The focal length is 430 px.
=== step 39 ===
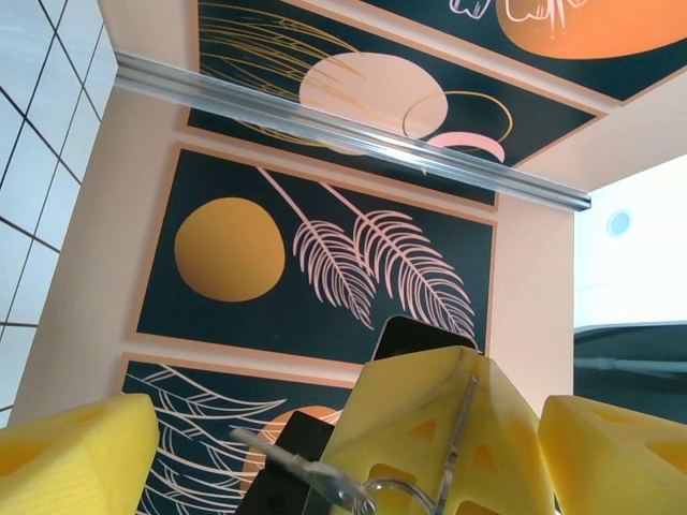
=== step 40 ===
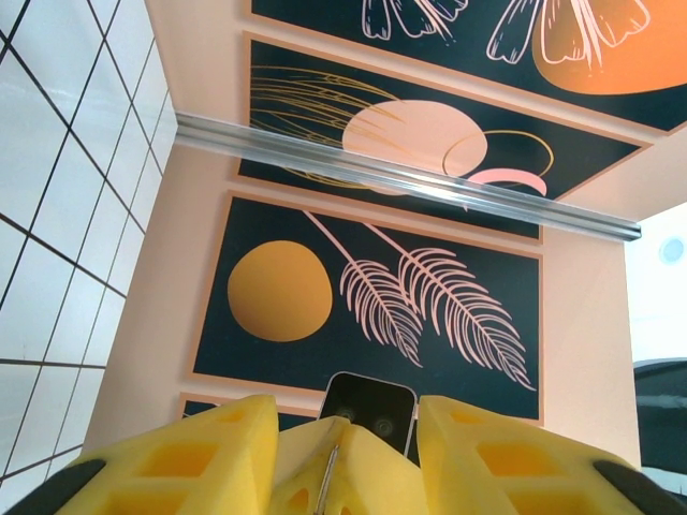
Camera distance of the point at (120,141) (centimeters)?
48
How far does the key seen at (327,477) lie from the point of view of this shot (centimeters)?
9
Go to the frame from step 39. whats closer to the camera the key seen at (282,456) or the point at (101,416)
point at (101,416)
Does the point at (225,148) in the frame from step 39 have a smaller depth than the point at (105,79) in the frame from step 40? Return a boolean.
false
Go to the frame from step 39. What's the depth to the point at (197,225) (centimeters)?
69
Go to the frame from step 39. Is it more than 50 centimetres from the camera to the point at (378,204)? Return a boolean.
true
